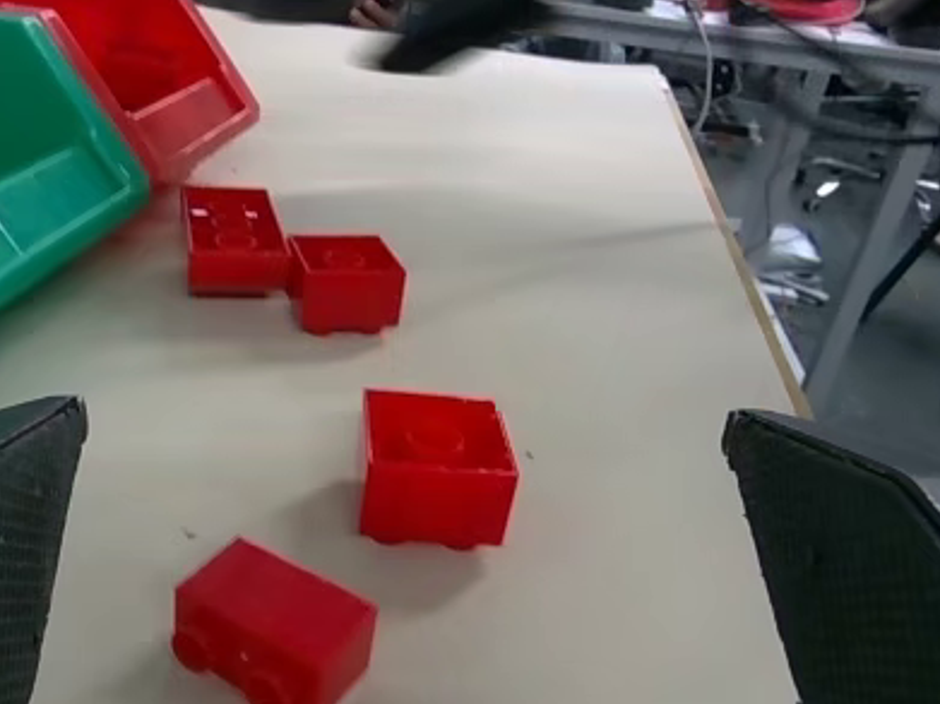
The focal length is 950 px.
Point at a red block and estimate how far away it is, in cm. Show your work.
Location: (270, 625)
Endpoints: (179, 589), (358, 678)
Size in pixels = sqrt((358 - 179)**2 + (678 - 589)**2) = 200 px
Physical size ~ 3.6 cm
Distance = focal length * physical size / size in pixels = 950 * 3.6 / 200 = 17.1 cm
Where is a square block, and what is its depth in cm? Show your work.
Location: (349, 277)
Endpoints: (289, 284), (405, 284)
Size in pixels = 405 - 289 = 116 px
Physical size ~ 3.6 cm
Distance = focal length * physical size / size in pixels = 950 * 3.6 / 116 = 29.5 cm
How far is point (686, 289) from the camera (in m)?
0.352
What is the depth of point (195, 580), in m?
0.173
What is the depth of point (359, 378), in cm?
27.6
